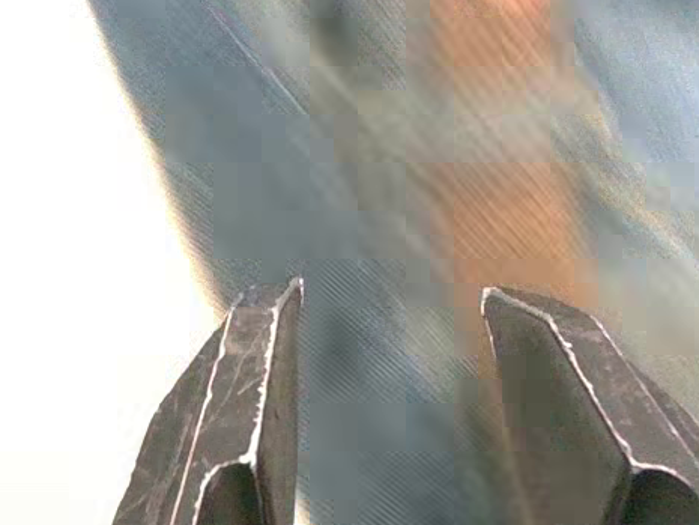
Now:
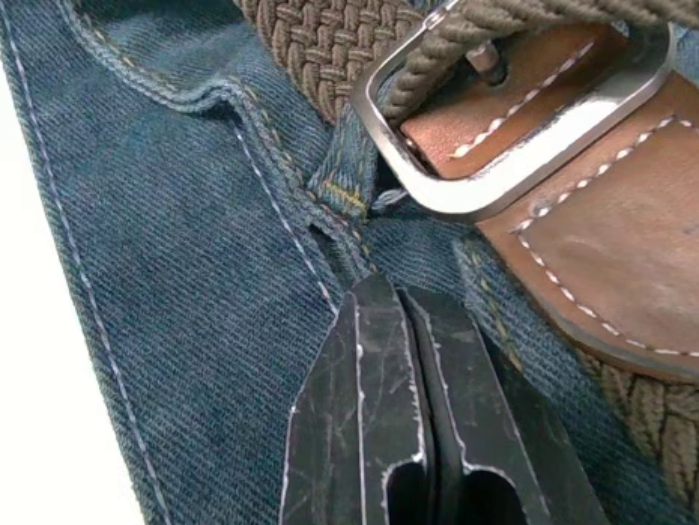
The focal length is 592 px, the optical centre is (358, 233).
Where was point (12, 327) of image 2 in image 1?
[15, 46]
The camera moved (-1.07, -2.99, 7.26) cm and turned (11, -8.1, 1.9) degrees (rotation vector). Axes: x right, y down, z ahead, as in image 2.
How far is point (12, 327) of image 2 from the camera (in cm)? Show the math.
Same point in image 1: (15, 46)
Lens distortion: small
Without the rotation = (15, 46) rotated by (-11, 8.1, -1.9) degrees = (126, 182)
Parallax in y = 182 - 327 = -145 px
Pixels from centre = 182 - 233 = -51 px
Depth = (focal length * move down - pixels from centre * move ahead) / parallax = (592 * (-2.99) - (-51) * 7.26) / (-145) = (-1770.08 - (-370.26)) / (-145) = -1399.82 / (-145) = 9.7 cm
